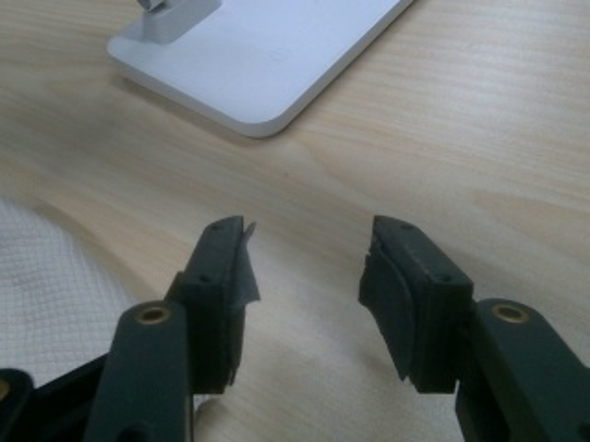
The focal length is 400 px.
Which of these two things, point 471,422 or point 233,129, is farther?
point 233,129

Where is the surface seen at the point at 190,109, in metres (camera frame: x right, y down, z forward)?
(-0.053, -0.057, 0.202)

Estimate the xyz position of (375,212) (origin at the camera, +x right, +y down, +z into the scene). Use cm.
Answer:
(3.0, -0.3, 15.4)

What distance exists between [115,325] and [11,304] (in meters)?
0.047

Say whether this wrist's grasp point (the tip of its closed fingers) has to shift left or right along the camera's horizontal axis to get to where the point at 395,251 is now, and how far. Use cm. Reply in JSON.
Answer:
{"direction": "right", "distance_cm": 1.8}

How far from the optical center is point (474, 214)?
14.8 centimetres

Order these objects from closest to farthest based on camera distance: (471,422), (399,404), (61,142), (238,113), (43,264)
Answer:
1. (471,422)
2. (399,404)
3. (43,264)
4. (238,113)
5. (61,142)

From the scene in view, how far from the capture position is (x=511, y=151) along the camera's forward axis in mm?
162

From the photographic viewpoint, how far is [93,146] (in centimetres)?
19.6

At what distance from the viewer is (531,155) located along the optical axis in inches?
6.31

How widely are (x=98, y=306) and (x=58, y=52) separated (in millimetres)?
208

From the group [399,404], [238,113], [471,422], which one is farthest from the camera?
[238,113]

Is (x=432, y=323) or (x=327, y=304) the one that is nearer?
(x=432, y=323)

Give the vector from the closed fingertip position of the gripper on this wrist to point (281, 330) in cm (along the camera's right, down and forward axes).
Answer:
(-0.7, 3.0, 2.0)

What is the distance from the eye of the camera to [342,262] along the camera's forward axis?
5.67 inches

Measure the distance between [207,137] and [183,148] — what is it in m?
0.013

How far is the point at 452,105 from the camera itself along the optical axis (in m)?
0.180

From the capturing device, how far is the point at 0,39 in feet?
0.900

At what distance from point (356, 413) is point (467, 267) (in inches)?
2.36

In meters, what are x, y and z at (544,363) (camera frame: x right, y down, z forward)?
(0.035, 0.020, 0.058)

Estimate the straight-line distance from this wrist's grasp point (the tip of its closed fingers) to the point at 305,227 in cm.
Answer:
4.2

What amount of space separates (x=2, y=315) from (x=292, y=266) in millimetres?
105

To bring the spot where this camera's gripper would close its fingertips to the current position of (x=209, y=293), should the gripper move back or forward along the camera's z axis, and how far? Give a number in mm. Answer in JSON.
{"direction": "back", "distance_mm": 44}

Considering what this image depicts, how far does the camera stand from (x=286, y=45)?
0.195 m

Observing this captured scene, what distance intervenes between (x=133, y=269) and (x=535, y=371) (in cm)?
13.6

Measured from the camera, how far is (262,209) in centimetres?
16.1
